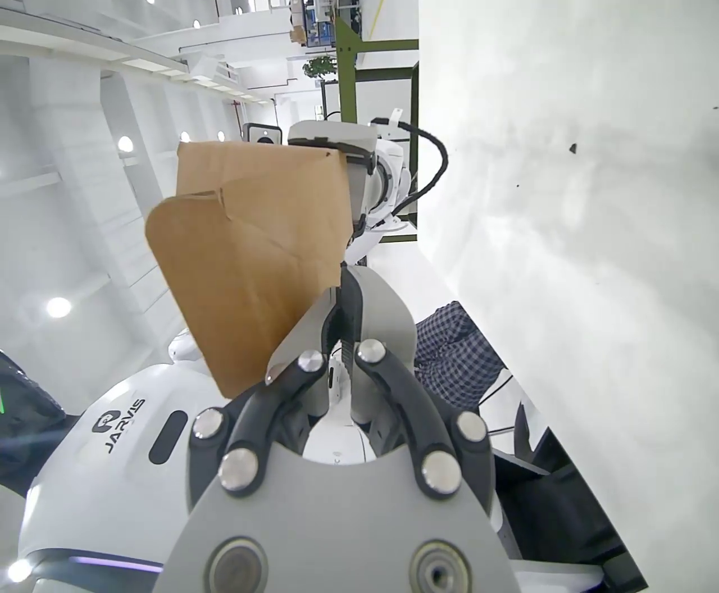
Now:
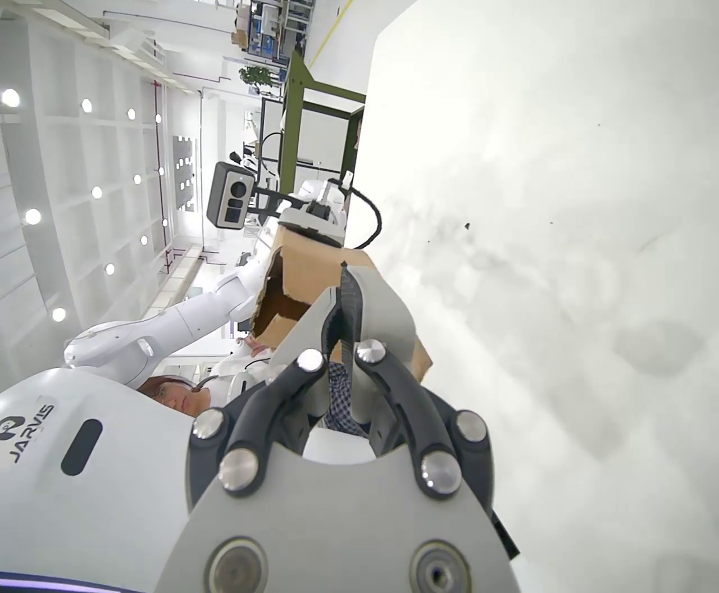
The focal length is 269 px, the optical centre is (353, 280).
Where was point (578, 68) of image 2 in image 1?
out of view
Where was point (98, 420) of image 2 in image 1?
[184, 411]
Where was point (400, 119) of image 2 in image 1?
[459, 38]
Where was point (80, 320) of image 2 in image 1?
hidden
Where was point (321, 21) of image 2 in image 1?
out of view
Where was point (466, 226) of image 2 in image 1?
[572, 144]
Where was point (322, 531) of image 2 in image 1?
on the gripper
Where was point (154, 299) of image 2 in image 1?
hidden
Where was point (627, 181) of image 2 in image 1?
out of view
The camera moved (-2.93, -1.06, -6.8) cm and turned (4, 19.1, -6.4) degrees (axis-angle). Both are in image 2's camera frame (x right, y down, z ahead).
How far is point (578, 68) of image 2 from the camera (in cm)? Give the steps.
In image 1: out of view, so can't triangulate
Depth ≈ 19.7 cm
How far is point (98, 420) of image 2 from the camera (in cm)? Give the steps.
In image 1: (184, 411)
Lens distortion: too large to triangulate
Depth ≈ 30.9 cm
